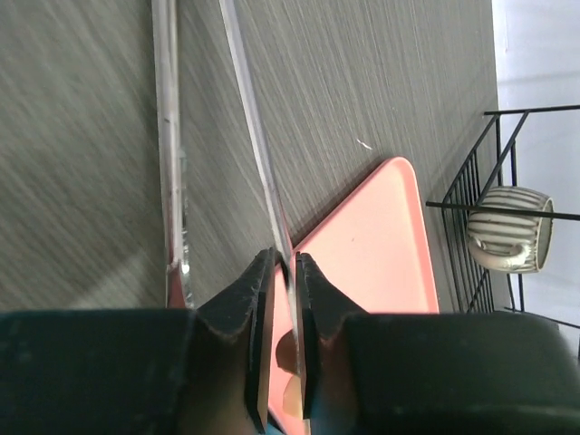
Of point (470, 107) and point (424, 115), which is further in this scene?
point (470, 107)

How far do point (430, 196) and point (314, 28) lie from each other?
0.231 m

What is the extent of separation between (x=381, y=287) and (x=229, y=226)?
0.606 feet

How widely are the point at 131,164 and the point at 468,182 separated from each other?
1.351 feet

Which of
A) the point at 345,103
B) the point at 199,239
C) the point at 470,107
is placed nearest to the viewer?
the point at 199,239

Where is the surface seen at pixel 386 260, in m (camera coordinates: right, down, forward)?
(0.087, 0.040, 0.326)

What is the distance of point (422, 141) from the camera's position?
0.352m

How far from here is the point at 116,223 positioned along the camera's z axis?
155 mm

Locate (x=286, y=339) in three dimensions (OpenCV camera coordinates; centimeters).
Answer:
(-0.3, 8.1, 23.5)

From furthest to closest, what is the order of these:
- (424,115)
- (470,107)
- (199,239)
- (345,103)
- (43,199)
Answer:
(470,107)
(424,115)
(345,103)
(199,239)
(43,199)

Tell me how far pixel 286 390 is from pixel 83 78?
21.8 centimetres

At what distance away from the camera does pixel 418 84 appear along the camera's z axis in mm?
331

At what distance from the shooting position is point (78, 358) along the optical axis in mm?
38

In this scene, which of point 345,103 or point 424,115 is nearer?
point 345,103

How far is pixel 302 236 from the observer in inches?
9.54

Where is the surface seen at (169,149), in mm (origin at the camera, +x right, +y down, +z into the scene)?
(-58, -32, 167)

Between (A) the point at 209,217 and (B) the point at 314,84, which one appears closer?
(A) the point at 209,217

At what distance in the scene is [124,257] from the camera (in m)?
0.159

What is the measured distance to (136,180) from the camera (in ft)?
0.520

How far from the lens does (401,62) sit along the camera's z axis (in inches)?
11.99

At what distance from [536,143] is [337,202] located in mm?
437

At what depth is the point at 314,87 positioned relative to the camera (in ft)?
0.762

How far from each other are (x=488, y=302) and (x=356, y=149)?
1.497ft
